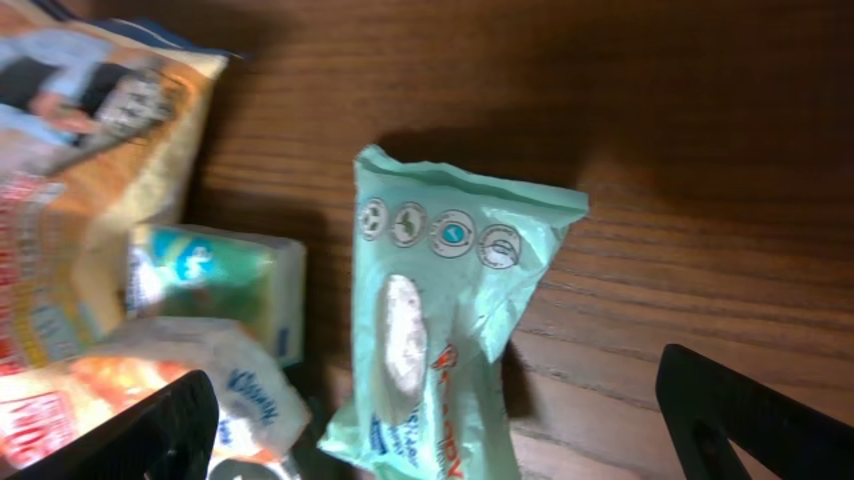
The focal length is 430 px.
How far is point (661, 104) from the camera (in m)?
0.14
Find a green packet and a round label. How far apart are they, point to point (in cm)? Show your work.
Green packet: at (206, 272), depth: about 17.0 cm
Round label: at (499, 247), depth: about 12.6 cm
Difference in the image plane: about 10.8 cm
Depth difference = 17.0 - 12.6 = 4.4 cm
Straight-line distance = sqrt(difference in the image plane^2 + depth difference^2) = sqrt(10.8^2 + 4.4^2) = 11.7 cm
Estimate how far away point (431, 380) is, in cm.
12.8
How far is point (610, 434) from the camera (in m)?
0.15
